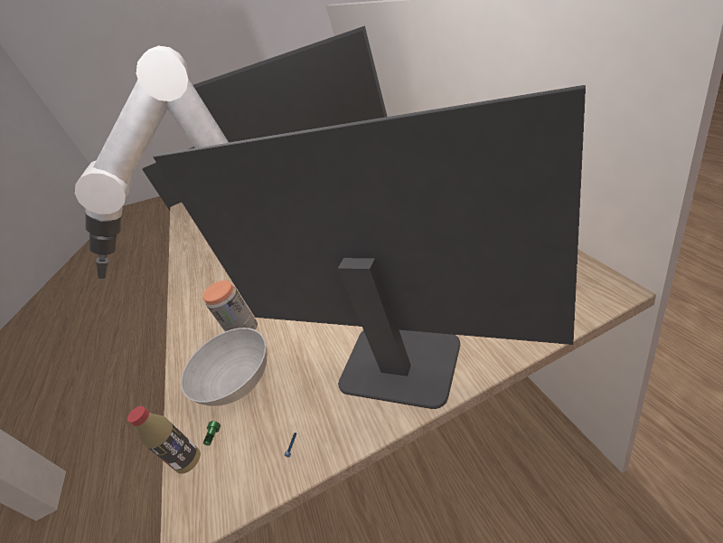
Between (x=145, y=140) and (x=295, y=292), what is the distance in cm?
50.9

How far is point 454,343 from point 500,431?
76.1 centimetres

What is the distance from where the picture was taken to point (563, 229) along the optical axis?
0.489 metres

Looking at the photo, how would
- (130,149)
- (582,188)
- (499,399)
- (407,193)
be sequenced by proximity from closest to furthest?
(407,193), (582,188), (130,149), (499,399)

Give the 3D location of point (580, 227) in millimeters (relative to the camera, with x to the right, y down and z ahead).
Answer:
(472, -94, 877)

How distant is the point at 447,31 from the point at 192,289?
1010mm

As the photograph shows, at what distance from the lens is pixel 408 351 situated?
819 mm

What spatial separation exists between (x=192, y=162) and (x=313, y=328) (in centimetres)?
47.6

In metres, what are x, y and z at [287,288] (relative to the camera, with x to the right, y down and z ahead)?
(-0.138, 0.031, 0.764)

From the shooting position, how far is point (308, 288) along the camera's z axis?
0.742 meters

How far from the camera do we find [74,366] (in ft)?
7.766

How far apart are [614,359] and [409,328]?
59.4 centimetres

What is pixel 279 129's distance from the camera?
1.328 meters

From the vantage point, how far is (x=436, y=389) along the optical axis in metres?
0.734

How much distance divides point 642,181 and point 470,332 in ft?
1.269

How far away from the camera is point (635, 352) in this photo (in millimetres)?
895

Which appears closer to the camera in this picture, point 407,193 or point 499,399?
point 407,193

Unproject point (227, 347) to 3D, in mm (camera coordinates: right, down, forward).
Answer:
(-312, 175, 946)

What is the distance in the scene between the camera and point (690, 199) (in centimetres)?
63.9

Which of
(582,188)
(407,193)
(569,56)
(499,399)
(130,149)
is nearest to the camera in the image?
(407,193)

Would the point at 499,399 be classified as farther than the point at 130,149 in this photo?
Yes

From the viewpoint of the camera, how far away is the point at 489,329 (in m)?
0.650

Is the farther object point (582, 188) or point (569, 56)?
point (582, 188)
